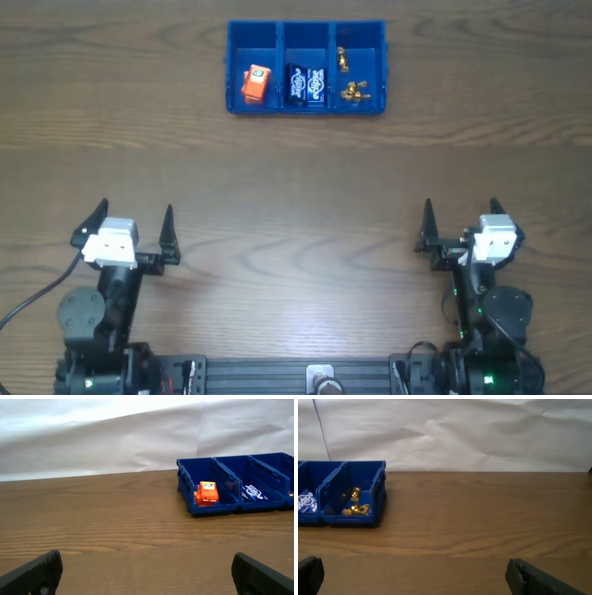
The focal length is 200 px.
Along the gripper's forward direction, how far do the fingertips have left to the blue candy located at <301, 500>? Moving straight along its axis, the tool tip reaches the level of the blue candy located at <301, 500> after 28.4 centimeters.
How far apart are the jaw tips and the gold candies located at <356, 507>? From the fingertips, the distance to the gold candies located at <356, 507> comes to 34.2 centimeters.
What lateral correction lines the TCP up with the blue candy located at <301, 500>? Centering the tool tip on the blue candy located at <301, 500> calls for a sideways translation of 24.8 centimeters to the left.
